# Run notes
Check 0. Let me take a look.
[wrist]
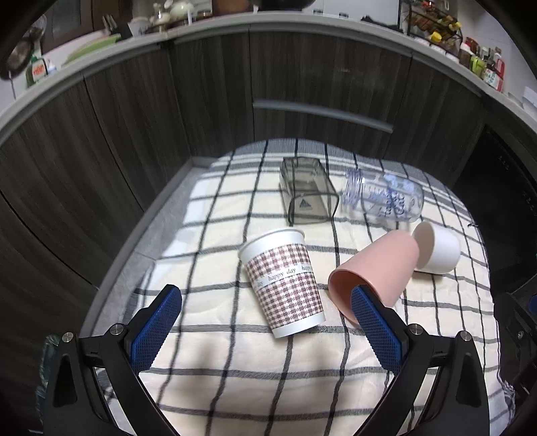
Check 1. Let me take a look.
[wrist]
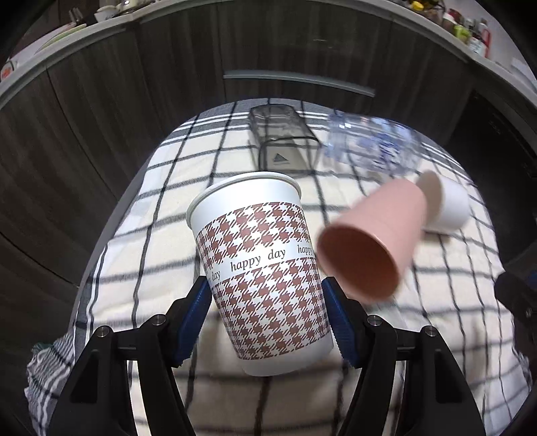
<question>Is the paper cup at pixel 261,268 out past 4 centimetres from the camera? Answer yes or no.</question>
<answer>Yes.</answer>
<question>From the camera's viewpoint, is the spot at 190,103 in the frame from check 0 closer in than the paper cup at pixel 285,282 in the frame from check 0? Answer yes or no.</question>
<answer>No.</answer>
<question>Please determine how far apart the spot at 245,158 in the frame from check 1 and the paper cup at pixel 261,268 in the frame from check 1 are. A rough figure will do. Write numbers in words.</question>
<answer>Nineteen centimetres.</answer>
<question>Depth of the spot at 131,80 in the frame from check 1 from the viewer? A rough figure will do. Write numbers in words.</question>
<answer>Fifty-four centimetres.</answer>
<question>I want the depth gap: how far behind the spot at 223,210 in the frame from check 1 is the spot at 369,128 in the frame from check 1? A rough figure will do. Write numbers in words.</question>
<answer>Ten centimetres.</answer>
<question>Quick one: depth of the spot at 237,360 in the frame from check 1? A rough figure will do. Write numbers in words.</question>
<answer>Thirteen centimetres.</answer>
